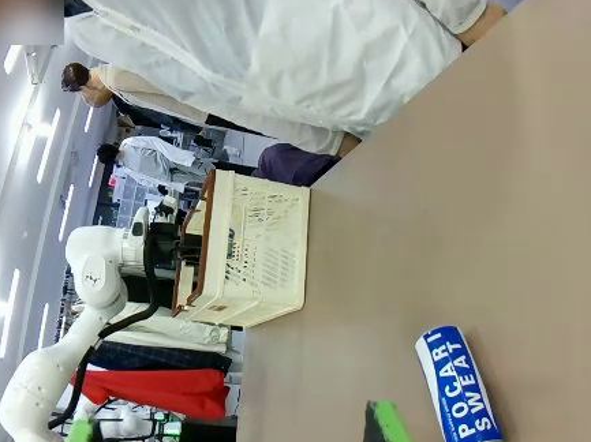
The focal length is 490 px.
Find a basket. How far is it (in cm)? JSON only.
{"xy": [247, 281], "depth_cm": 90.3}
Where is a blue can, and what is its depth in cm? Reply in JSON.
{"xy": [468, 424], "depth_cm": 38.4}
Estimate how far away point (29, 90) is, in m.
4.88
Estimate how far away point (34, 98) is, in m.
4.97
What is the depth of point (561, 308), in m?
0.35
